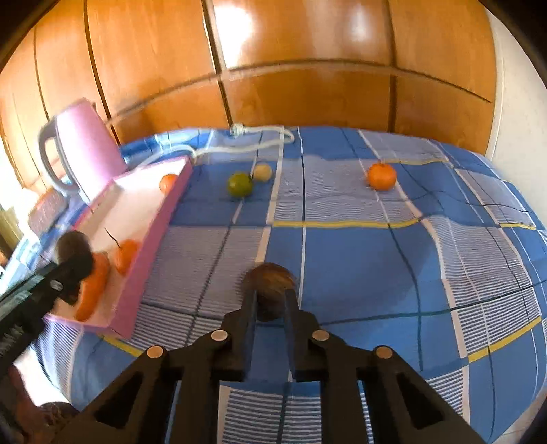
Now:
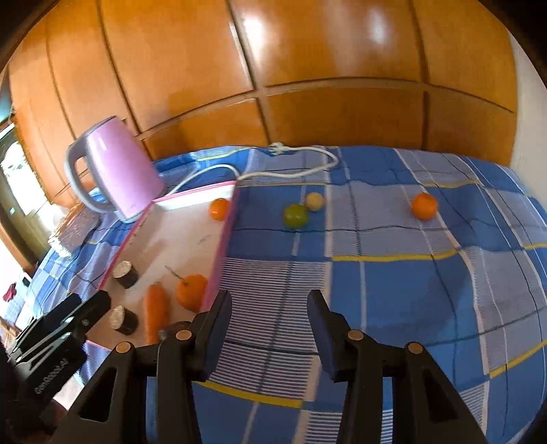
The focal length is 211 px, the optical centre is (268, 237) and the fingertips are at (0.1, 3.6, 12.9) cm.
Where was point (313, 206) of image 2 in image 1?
[261, 178]
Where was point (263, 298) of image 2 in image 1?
[195, 262]
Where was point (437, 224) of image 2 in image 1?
[396, 195]
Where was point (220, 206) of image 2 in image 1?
[170, 180]
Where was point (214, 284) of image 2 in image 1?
[148, 248]
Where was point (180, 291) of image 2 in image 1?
[115, 254]
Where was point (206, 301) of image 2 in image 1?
[135, 263]
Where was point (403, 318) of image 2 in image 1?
[351, 286]
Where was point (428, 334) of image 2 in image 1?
[381, 304]
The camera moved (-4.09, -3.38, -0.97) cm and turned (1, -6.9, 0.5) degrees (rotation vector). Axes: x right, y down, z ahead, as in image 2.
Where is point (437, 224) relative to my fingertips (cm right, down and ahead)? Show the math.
Match in image 1: (396, 195)
Lens distortion: too large to triangulate
Estimated depth ≈ 22.1 cm
Right of the camera ≈ 23.3 cm
Down from the camera ≈ -1.9 cm
Offset = (right, down, depth) − fingertips = (23.3, -1.9, 22.1) − (0.1, 3.6, 12.9) = (23.2, -5.5, 9.2) cm
Between the fingers? no
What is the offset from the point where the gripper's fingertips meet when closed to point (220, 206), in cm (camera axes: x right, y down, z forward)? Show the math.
Match in image 1: (170, 180)
Lens distortion: too large to triangulate
Estimated depth ≈ 30.6 cm
Right of the camera ≈ -7.2 cm
Down from the camera ≈ -4.7 cm
Offset = (right, down, depth) − fingertips = (-7.2, -4.7, 30.6) − (0.1, 3.6, 12.9) = (-7.3, -8.3, 17.7) cm
Between the fingers? no
